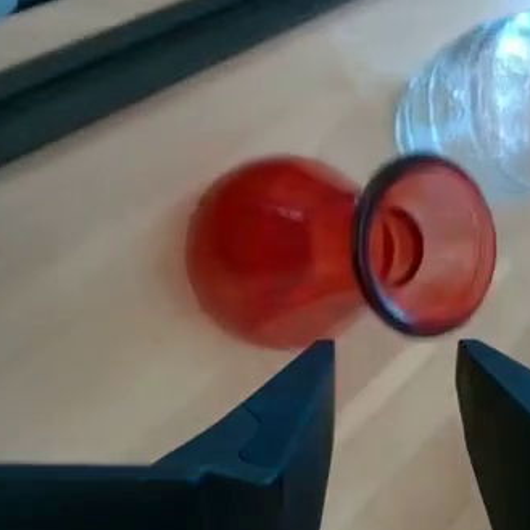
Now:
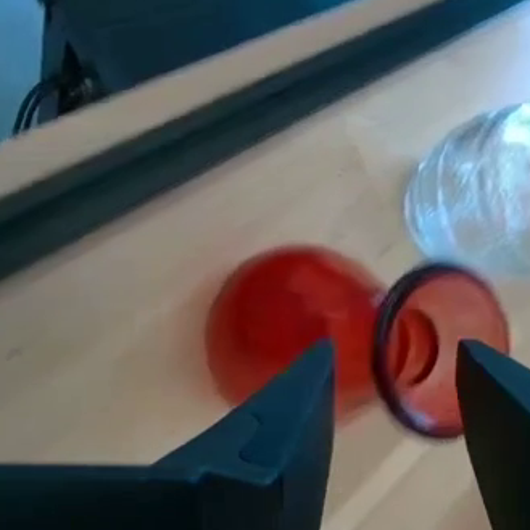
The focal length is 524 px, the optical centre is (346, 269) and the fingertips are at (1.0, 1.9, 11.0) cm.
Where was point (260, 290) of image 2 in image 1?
[240, 203]
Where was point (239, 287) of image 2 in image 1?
[219, 201]
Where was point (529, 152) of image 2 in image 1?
[524, 64]
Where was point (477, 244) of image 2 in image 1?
[469, 162]
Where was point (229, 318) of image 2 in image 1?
[210, 232]
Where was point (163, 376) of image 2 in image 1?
[144, 291]
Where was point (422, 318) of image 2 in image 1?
[406, 217]
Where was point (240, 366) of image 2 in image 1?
[223, 283]
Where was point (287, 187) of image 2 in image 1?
[270, 100]
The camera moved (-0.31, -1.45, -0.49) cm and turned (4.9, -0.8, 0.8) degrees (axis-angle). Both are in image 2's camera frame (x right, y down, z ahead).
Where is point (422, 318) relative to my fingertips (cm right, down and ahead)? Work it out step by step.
Match in image 1: (406, 217)
Lens distortion: small
Corrected for the turn = (406, 217) rotated by (-4.9, 0.8, -0.8) degrees = (413, 261)
Shift in y = 261 - 318 = -57 px
Pixels from centre = 261 - 269 = -8 px
Depth = (focal length * move down - pixels from centre * move ahead) / shift = (524 * (-1.45) - (-8) * (-0.49)) / (-57) = (-759.8 - 3.92) / (-57) = -763.72 / (-57) = 13.4 cm
Right of the camera = (x - centre x) * depth / focal length = (422 - 346) * 13.4 / 524 = 1.9 cm
Down from the camera = (y - centre y) * depth / focal length = (318 - 269) * 13.4 / 524 = 1.3 cm
From the fingertips = (right, down, depth) - fingertips = (1.9, 1.3, 13.4) - (1.0, 1.9, 11.0) = (0.9, -0.6, 2.4) cm
If I closed now, would that point be between the fingertips? no
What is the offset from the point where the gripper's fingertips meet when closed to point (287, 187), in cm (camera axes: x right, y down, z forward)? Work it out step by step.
Match in image 1: (270, 100)
Lens distortion: small
Corrected for the turn = (270, 100) rotated by (-4.9, 0.8, -0.8) degrees = (277, 150)
Shift in y = 150 - 187 = -37 px
Pixels from centre = 150 - 269 = -119 px
Depth = (focal length * move down - pixels from centre * move ahead) / shift = (524 * (-1.45) - (-119) * (-0.49)) / (-37) = (-759.8 - 58.31) / (-37) = -818.11 / (-37) = 22.1 cm
Right of the camera = (x - centre x) * depth / focal length = (287 - 346) * 22.1 / 524 = -2.5 cm
Down from the camera = (y - centre y) * depth / focal length = (187 - 269) * 22.1 / 524 = -3.5 cm
From the fingertips = (right, down, depth) - fingertips = (-2.5, -3.5, 22.1) - (1.0, 1.9, 11.0) = (-3.5, -5.4, 11.1) cm
If I closed now, would that point be between the fingertips? no
